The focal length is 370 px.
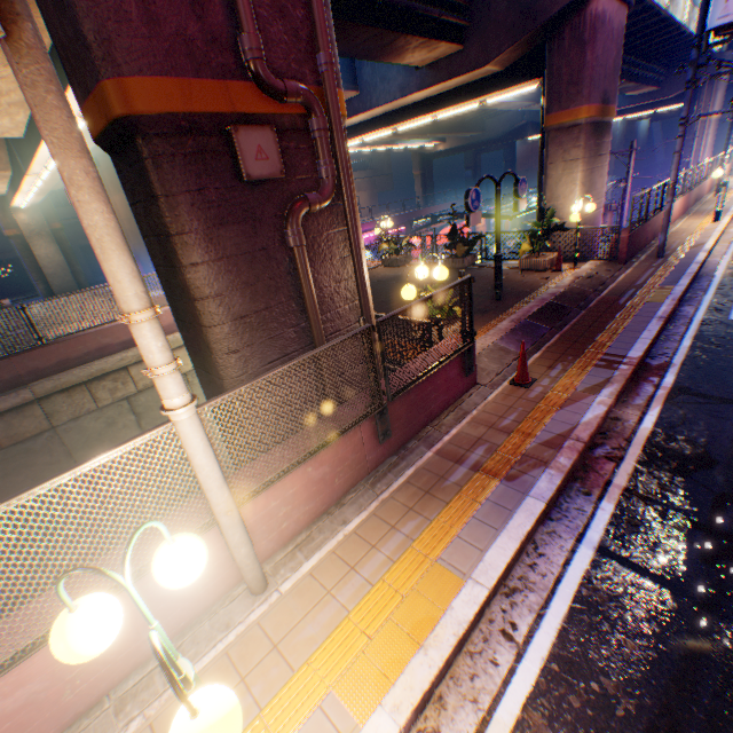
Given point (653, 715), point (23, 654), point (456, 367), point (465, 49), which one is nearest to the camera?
point (23, 654)

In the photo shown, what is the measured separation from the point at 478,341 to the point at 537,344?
1318mm

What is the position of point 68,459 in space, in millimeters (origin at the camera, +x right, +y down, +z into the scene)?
(-9381, 2935, 11523)

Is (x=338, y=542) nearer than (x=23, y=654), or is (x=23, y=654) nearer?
(x=23, y=654)

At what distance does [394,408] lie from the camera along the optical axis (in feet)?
17.8

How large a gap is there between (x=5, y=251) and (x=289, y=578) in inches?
1751

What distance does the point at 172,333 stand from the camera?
13086mm

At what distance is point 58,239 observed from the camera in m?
26.6

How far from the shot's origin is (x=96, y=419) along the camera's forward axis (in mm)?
11852

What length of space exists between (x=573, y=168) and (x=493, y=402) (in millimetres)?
11180

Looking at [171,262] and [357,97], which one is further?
[357,97]

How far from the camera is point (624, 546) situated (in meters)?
4.02

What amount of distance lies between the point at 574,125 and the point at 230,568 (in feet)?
52.1

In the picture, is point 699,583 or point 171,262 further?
point 171,262

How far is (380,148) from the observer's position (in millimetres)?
40938

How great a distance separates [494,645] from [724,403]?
219 inches

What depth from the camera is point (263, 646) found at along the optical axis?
3479mm

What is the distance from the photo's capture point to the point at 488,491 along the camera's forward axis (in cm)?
473

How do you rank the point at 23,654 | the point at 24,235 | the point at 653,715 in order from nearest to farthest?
the point at 23,654 → the point at 653,715 → the point at 24,235

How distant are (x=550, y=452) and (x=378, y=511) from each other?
2574 millimetres

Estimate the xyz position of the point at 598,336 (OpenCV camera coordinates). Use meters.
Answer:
(5.22, -0.68, 8.24)

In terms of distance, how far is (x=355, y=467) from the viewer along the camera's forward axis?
16.6ft

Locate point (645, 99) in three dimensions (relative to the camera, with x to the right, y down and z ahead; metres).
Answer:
(25.18, -24.15, 33.09)
